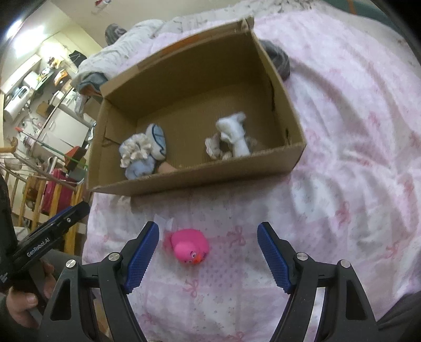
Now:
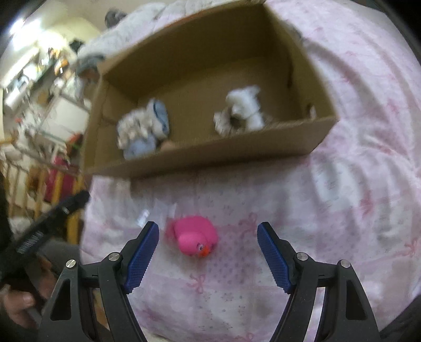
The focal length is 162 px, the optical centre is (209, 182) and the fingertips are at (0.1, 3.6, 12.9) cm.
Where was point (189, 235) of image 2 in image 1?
[184, 245]
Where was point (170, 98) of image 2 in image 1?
[167, 121]
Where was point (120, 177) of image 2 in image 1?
[122, 194]
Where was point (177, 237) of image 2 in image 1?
[173, 247]
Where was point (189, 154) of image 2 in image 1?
[183, 177]
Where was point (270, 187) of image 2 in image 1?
[253, 203]
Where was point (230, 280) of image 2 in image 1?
[220, 284]
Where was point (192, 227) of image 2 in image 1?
[186, 238]
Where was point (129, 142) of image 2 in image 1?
[130, 162]
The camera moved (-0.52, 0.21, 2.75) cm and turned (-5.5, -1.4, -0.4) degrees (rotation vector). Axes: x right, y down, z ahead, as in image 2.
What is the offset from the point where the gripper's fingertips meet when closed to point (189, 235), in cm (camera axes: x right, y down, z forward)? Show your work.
In image 1: (184, 245)
Lens distortion: small
Without the rotation = (184, 245) rotated by (5.5, 1.4, 0.4) degrees = (188, 227)
Parallax in y = 227 − 235 = -8 px, too small to triangulate
Depth ≈ 14.4 cm
Right of the camera ≈ -1.8 cm
Down from the camera ≈ 4.9 cm
Offset = (right, down, depth) − fingertips = (-1.8, 4.9, 14.4) − (0.1, 3.6, 12.9) = (-1.9, 1.3, 1.5) cm
Is that point where the fingertips would close? maybe
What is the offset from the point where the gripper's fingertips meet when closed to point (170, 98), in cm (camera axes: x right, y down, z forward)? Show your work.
In image 1: (167, 121)
Lens distortion: too large to triangulate
Depth ≈ 24.7 cm
Right of the camera ≈ -6.6 cm
Down from the camera ≈ -14.5 cm
Offset = (right, down, depth) − fingertips = (-6.6, -14.5, 24.7) − (0.1, 3.6, 12.9) = (-6.7, -18.1, 11.8) cm
Is that point where the fingertips would close? no
